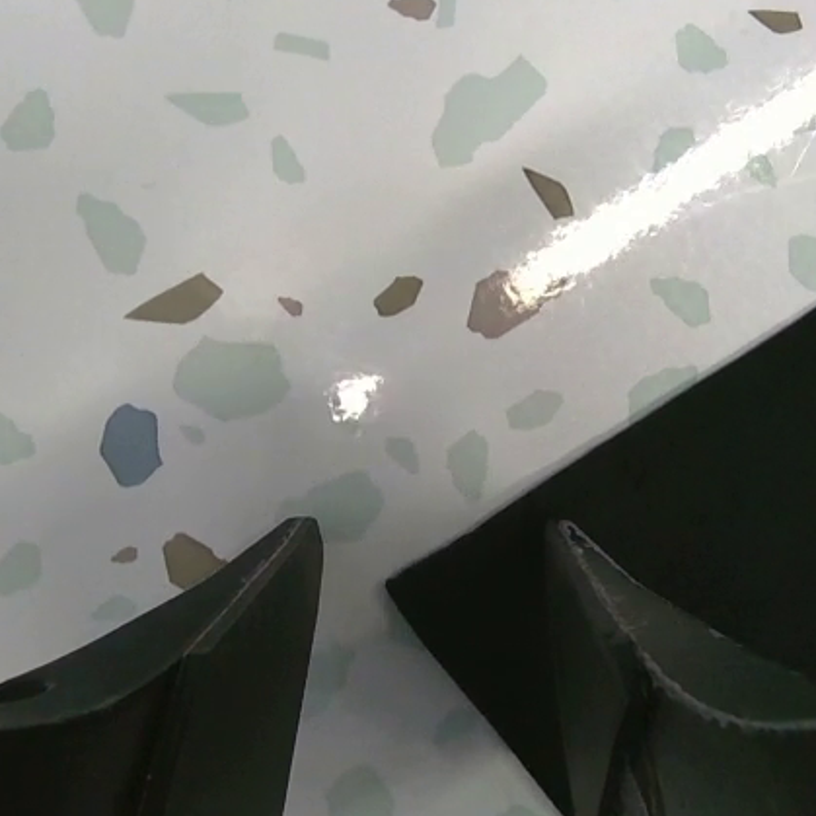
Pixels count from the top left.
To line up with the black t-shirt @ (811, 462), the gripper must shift right.
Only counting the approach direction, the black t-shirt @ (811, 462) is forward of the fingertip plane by 15 millimeters.
